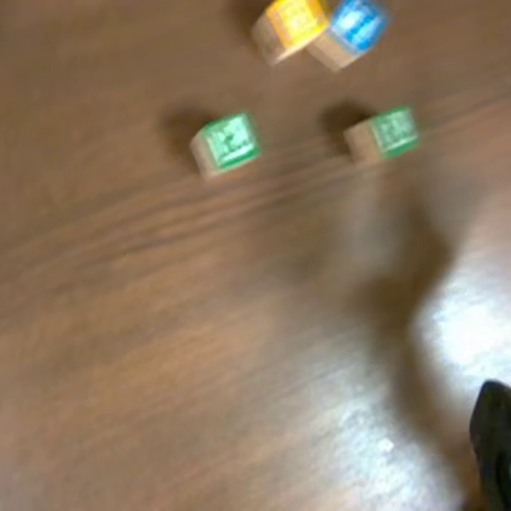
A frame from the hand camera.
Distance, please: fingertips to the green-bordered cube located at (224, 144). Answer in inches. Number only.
9.0
